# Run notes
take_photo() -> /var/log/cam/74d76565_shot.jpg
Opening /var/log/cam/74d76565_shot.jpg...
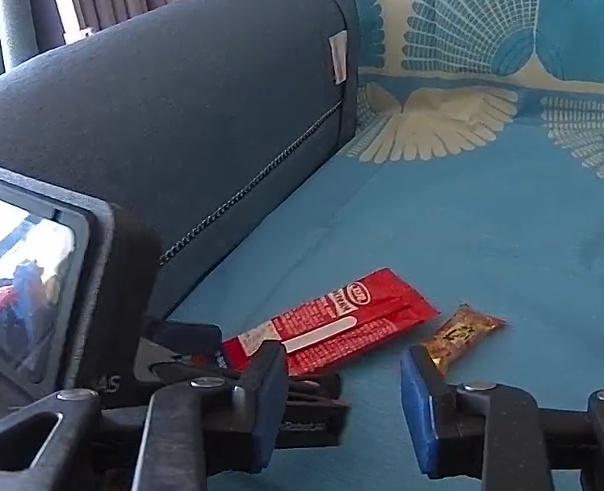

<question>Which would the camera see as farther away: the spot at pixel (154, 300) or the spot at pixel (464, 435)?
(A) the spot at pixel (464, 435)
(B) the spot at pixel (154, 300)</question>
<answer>B</answer>
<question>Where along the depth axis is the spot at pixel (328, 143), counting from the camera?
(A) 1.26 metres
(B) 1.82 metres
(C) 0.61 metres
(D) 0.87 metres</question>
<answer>C</answer>
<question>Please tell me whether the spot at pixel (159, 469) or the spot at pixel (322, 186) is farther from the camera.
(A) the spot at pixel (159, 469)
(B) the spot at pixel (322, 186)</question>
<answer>B</answer>
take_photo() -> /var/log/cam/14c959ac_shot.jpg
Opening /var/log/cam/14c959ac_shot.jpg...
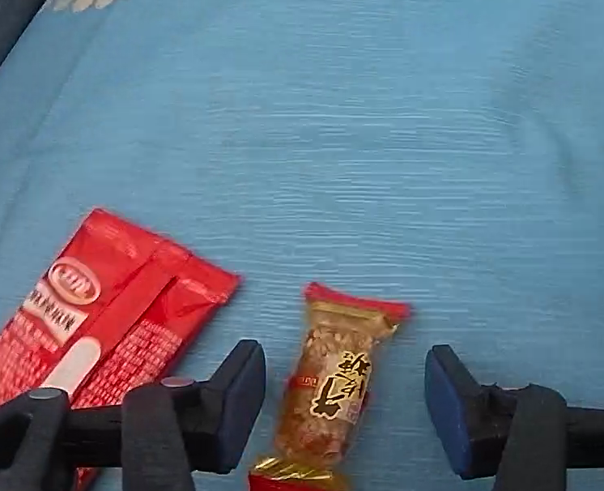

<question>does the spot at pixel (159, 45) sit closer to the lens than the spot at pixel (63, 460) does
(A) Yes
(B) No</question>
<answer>B</answer>
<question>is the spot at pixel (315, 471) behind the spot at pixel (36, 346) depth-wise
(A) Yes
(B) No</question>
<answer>B</answer>
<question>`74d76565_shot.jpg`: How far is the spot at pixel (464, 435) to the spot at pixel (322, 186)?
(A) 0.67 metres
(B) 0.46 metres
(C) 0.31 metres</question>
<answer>B</answer>
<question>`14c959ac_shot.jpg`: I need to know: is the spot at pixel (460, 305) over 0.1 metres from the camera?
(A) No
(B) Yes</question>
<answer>B</answer>
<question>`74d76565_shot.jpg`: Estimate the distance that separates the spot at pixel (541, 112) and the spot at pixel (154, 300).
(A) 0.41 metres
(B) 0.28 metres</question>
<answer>A</answer>
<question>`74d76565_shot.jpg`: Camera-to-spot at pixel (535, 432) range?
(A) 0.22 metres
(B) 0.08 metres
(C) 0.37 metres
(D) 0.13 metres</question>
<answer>B</answer>
